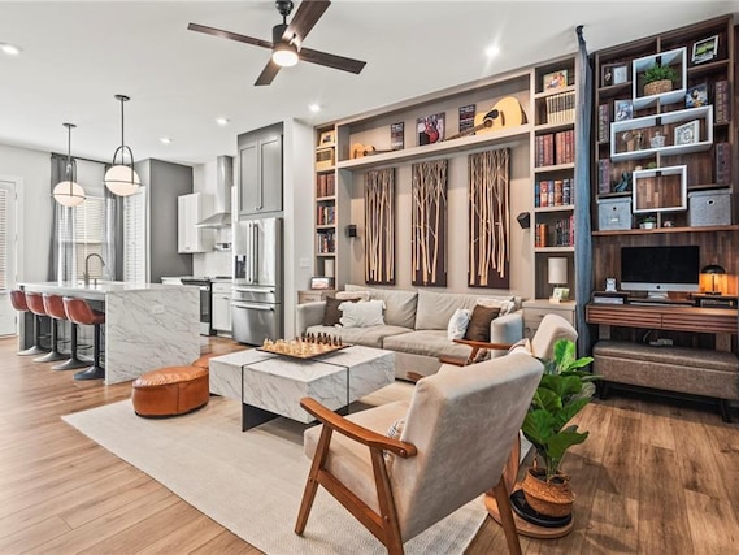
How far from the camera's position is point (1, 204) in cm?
651

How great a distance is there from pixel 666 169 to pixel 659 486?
8.34ft

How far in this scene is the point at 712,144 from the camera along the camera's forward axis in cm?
346

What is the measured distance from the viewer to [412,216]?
17.2ft

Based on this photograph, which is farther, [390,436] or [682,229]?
[682,229]

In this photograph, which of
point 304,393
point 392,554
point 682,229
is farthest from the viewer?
point 682,229

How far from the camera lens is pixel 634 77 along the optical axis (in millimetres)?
3678

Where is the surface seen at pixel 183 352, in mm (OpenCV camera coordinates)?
(-2028, 822, 4627)

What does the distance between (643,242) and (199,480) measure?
400 centimetres

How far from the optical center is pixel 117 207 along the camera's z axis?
7.79m

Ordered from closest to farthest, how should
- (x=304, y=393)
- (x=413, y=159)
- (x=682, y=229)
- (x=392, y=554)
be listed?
(x=392, y=554) → (x=304, y=393) → (x=682, y=229) → (x=413, y=159)

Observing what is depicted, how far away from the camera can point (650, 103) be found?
12.1ft

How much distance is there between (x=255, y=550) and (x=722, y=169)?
4127mm

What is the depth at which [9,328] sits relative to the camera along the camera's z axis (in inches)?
259

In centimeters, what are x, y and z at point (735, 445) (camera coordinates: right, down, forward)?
(237, 109, 280)

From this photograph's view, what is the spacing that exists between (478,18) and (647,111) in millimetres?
1773

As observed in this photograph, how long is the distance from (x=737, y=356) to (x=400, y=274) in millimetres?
3245

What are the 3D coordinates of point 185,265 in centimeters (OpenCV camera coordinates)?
(-352, -22, 810)

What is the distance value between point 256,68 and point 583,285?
3633 millimetres

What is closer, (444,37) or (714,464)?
(714,464)

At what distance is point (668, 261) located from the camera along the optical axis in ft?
12.0

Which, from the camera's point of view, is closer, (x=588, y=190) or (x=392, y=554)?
(x=392, y=554)

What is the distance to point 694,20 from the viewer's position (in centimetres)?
337
